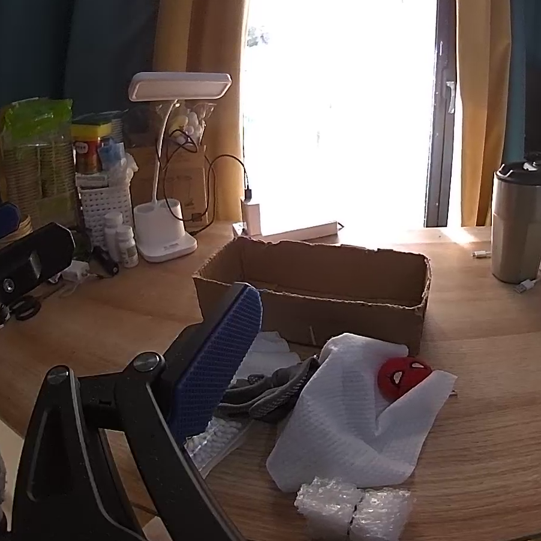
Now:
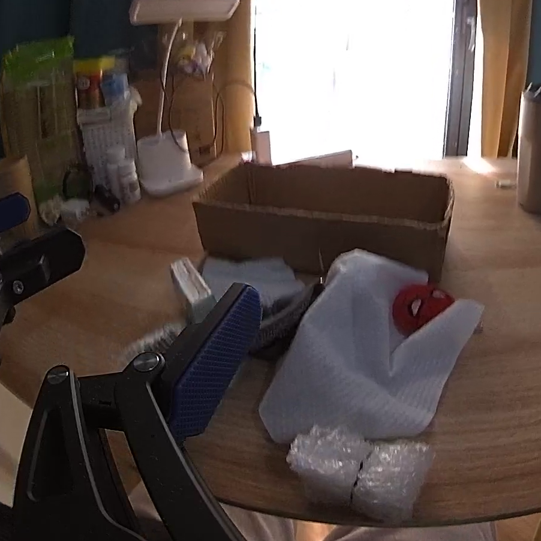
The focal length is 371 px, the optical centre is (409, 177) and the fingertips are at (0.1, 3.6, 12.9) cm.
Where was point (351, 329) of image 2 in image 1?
[342, 398]
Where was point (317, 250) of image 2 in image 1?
[308, 325]
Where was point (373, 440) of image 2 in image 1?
[364, 488]
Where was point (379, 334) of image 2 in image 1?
[367, 402]
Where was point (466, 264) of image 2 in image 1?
[443, 335]
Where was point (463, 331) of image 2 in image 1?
[439, 398]
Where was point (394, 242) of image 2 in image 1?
[377, 321]
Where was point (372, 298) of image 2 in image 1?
[359, 373]
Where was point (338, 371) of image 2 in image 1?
[332, 434]
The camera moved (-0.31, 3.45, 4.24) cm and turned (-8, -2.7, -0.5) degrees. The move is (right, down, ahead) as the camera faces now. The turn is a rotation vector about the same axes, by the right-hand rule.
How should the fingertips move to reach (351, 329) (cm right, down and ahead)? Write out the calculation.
Same point in image 1: (342, 398)
Lens distortion: too large to triangulate
Estimated depth ≈ 22.4 cm
Right of the camera ≈ -3.7 cm
Down from the camera ≈ 9.9 cm
From the fingertips = (right, down, depth) - fingertips = (-3.7, 9.9, 22.4) - (0.1, 3.6, 12.9) = (-3.8, 6.3, 9.5) cm
Would closing now pinch that exact spot? no
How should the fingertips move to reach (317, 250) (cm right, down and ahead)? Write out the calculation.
Same point in image 1: (308, 325)
Lens distortion: too large to triangulate
Estimated depth ≈ 32.9 cm
Right of the camera ≈ -8.4 cm
Down from the camera ≈ 6.7 cm
From the fingertips = (right, down, depth) - fingertips = (-8.4, 6.7, 32.9) - (0.1, 3.6, 12.9) = (-8.5, 3.1, 20.0) cm
Would closing now pinch that exact spot? no
